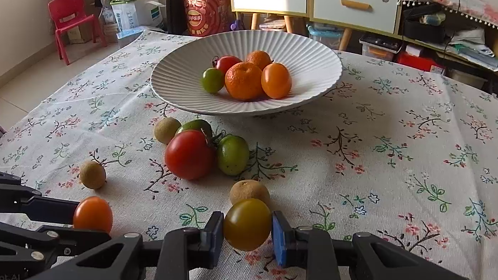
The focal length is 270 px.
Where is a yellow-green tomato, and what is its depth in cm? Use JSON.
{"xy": [247, 225], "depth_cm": 13.1}
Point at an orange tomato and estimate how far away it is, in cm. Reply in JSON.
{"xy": [275, 79], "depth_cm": 25.0}
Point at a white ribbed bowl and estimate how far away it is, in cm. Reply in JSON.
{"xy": [315, 68], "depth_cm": 28.7}
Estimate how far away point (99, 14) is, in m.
1.539
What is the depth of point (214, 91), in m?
0.286
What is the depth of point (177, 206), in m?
0.198
